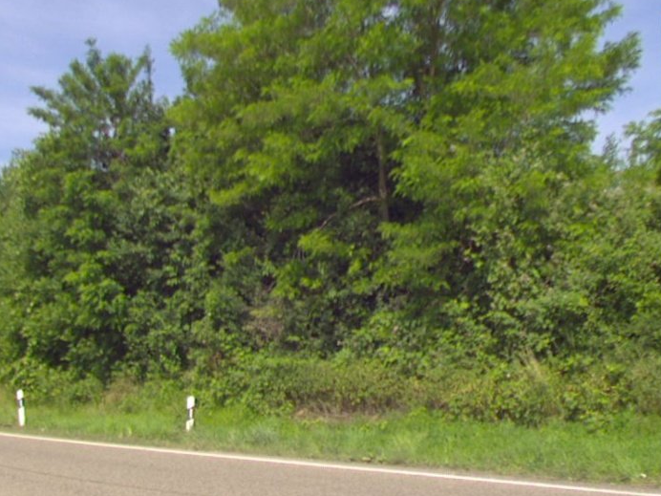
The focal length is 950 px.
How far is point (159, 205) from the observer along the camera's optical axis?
2472cm

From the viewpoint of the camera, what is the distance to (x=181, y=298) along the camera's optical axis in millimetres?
24146

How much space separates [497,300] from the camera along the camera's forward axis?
1792 cm

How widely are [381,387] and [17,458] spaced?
7.06 m

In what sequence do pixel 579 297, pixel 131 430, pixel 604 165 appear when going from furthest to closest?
pixel 604 165, pixel 131 430, pixel 579 297

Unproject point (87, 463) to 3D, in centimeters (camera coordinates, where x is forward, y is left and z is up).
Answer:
(1549, 410, -350)

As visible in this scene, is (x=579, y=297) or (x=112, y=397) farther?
(x=112, y=397)

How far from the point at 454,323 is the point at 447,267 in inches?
46.1

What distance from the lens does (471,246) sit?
2180 centimetres

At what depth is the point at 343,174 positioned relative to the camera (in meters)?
22.9

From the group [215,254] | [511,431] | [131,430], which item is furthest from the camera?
[215,254]

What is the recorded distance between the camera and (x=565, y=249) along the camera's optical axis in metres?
17.8

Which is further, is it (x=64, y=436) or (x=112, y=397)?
(x=112, y=397)

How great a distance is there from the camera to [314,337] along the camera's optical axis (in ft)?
71.9

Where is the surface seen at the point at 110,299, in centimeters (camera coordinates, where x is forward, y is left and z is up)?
(2584, 607, -136)

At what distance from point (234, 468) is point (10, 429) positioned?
40.9 feet

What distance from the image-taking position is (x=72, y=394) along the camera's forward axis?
2723 centimetres

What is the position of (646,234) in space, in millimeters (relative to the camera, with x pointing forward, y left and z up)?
(16437, -5222, 174)

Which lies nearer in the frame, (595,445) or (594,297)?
(595,445)

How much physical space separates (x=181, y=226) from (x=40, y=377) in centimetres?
869

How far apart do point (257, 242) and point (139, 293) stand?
200 inches

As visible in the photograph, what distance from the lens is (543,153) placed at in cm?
1927

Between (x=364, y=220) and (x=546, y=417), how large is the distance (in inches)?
281
